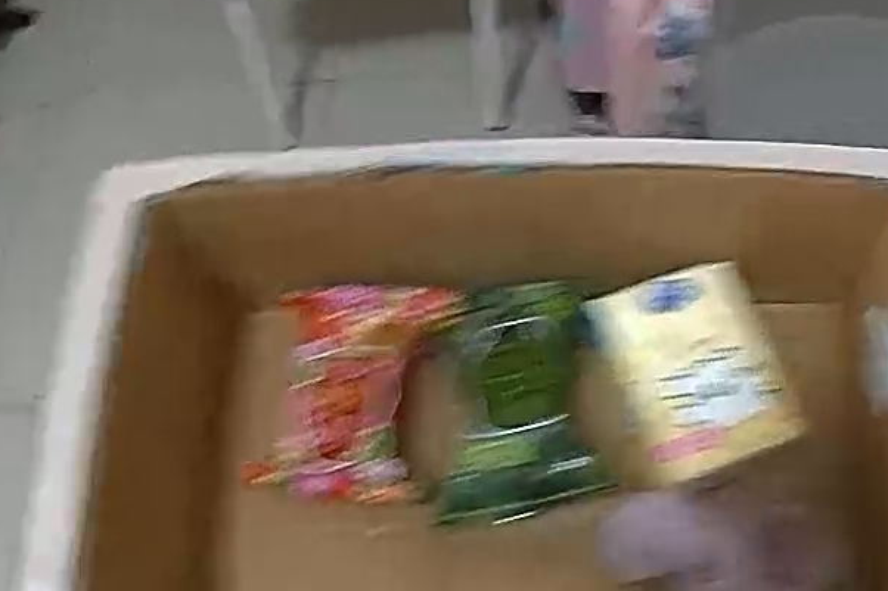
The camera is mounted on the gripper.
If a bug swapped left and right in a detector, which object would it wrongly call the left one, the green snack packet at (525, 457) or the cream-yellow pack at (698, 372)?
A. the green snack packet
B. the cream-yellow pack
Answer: B
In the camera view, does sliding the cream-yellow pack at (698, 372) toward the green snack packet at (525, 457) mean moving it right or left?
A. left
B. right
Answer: A
